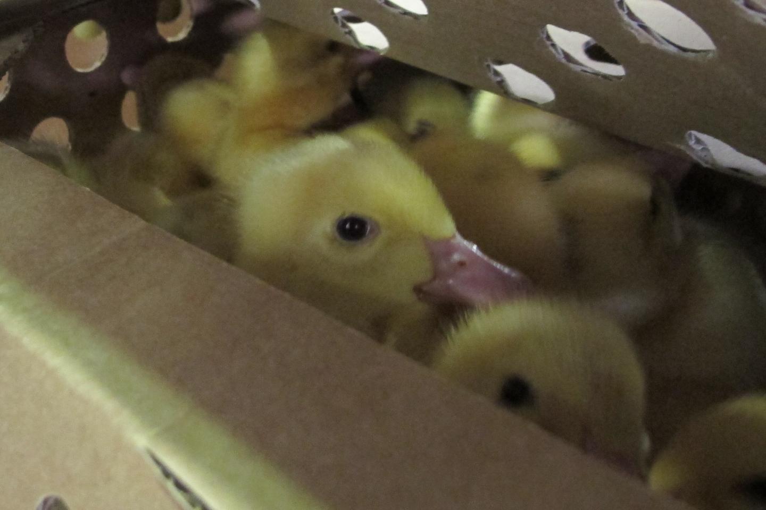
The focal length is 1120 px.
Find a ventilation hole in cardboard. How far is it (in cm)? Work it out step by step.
Position in the image: (577, 53)
Edges: (543, 31), (619, 78)
Size in the image = sqrt((619 - 543)**2 + (78 - 31)**2) = 89 px
Real size ~ 1.5 cm
Depth = focal length * real size / size in the image = 1120 * 1.5 / 89 = 18.9 cm
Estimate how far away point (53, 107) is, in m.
0.24
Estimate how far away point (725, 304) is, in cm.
20.6
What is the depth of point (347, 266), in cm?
19.8
